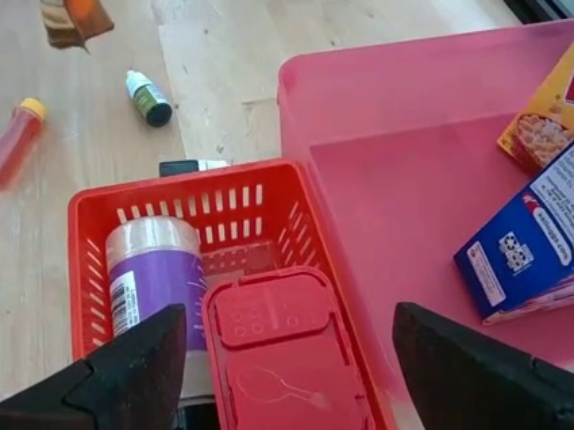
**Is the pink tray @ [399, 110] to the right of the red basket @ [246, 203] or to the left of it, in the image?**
Right

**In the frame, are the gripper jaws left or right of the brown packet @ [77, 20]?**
Right

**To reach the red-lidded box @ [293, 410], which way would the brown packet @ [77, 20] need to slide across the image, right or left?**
Right

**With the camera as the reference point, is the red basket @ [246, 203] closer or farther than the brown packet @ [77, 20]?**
Closer

